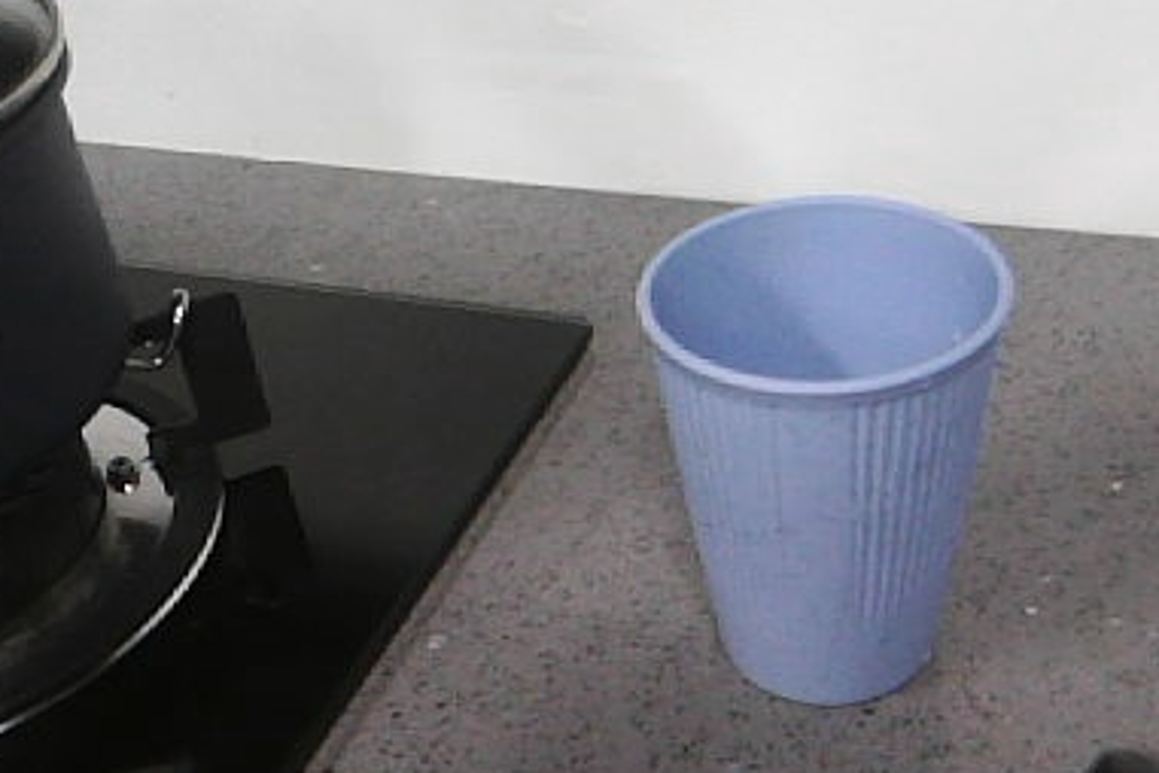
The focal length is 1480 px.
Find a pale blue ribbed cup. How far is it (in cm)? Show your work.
Location: (822, 330)
Edge pixels: (745, 673), (847, 197)
Apparent span = sqrt((847 - 745)^2 + (673 - 197)^2) = 487 px
Real span: about 12.0 cm
Distance = focal length * real span / apparent span = 1480 * 12.0 / 487 = 36.5 cm
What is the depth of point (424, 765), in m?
0.371
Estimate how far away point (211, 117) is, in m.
0.660
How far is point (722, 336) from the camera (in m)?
0.367
